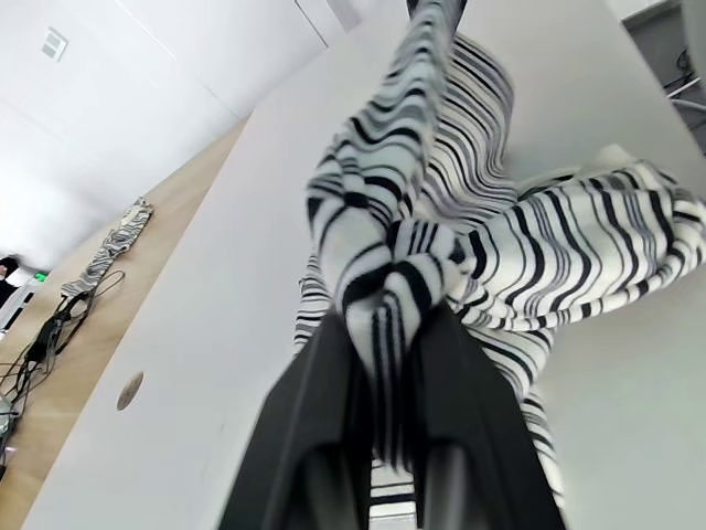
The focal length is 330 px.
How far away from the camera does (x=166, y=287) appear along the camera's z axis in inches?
20.46

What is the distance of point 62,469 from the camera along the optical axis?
0.39m

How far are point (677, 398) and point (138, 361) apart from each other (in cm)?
52.1

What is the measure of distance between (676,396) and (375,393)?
0.15 m

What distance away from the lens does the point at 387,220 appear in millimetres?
89

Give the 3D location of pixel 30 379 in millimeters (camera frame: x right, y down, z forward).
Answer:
(-682, 197, 672)

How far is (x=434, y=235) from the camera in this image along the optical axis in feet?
0.30

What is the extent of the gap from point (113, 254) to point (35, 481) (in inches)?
21.57

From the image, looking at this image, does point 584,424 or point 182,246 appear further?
point 182,246

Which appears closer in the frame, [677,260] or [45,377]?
[677,260]

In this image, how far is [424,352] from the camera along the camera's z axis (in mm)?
61

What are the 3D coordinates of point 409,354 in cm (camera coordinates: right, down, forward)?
(0.8, 1.4, 6.4)

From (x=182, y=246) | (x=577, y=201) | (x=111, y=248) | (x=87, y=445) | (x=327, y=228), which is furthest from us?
(x=111, y=248)

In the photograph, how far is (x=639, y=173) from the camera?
0.14 metres

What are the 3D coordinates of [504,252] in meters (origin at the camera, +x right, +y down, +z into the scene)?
(0.047, -0.010, 0.113)

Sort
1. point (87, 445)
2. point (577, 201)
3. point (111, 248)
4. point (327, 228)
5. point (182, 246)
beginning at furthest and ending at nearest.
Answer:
point (111, 248)
point (182, 246)
point (87, 445)
point (577, 201)
point (327, 228)

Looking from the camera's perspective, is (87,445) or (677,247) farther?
(87,445)

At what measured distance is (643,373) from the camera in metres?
0.14

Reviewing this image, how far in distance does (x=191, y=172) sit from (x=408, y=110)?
3.083ft

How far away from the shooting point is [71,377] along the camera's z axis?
22.07 inches

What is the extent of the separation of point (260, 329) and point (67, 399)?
17.28 inches

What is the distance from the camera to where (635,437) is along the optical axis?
0.14 m

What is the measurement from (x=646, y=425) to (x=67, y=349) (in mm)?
860
